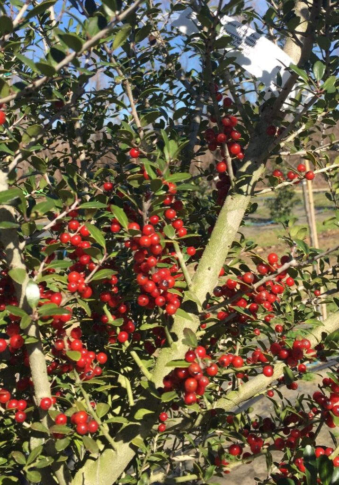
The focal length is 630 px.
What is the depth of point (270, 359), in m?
0.465
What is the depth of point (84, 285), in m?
0.420
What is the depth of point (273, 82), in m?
0.463
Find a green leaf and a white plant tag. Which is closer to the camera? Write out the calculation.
Green leaf: pixel (52, 309), depth ≈ 38.1 cm
White plant tag: pixel (245, 49), depth ≈ 44.8 cm
Comparison: 38.1 < 44.8
Closer: green leaf
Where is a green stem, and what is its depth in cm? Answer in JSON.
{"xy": [93, 411], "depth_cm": 44.8}
